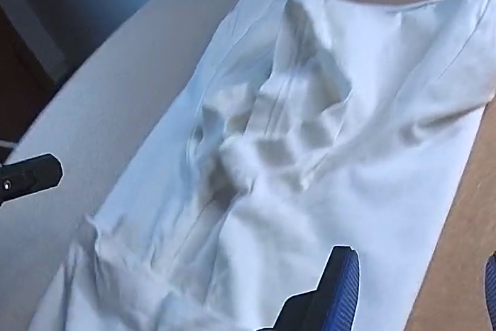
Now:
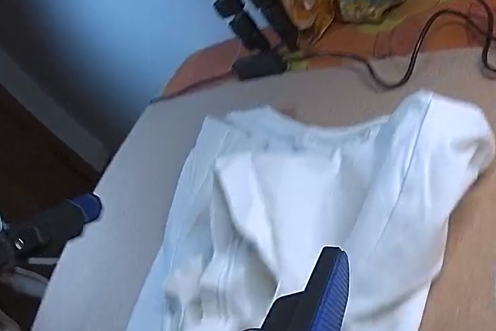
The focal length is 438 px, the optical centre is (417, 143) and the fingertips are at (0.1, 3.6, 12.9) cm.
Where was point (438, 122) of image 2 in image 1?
out of view
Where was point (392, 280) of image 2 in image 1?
[462, 89]
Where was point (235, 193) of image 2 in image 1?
[314, 19]
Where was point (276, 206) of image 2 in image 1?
[345, 39]
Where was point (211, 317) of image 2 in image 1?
[256, 128]
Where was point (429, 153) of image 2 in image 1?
out of view
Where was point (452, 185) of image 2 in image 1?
out of view
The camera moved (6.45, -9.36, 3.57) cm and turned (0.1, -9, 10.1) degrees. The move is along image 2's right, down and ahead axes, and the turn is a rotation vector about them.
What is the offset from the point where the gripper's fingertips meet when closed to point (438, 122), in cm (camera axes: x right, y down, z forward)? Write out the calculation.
In image 1: out of view, so can't triangulate
Depth ~ 20.1 cm
Right of the camera = (x - centre x) * depth / focal length = (438 - 417) * 20.1 / 438 = 1.0 cm
Down from the camera = (y - centre y) * depth / focal length = (122 - 143) * 20.1 / 438 = -1.0 cm
From the fingertips = (right, down, depth) - fingertips = (1.0, -1.0, 20.1) - (0.1, 3.6, 12.9) = (0.9, -4.6, 7.2) cm
Would closing now pinch that exact spot? no
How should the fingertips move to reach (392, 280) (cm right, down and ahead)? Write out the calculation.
In image 1: (462, 89)
Lens distortion: small
Without the rotation = (462, 89) rotated by (-0.1, 9, -10.1) degrees = (522, 75)
Disparity in y = 75 - 280 = -205 px
Pixels from centre = 75 - 143 = -68 px
Depth = (focal length * move down - pixels from centre * move ahead) / disparity = (438 * (-9.36) - (-68) * 3.57) / (-205) = (-4099.68 - (-242.76)) / (-205) = -3856.92 / (-205) = 18.8 cm
Right of the camera ~ -1.1 cm
Down from the camera ~ 6.1 cm
From the fingertips = (right, down, depth) - fingertips = (-1.1, 6.1, 18.8) - (0.1, 3.6, 12.9) = (-1.2, 2.5, 5.9) cm
Would closing now pinch that exact spot? no
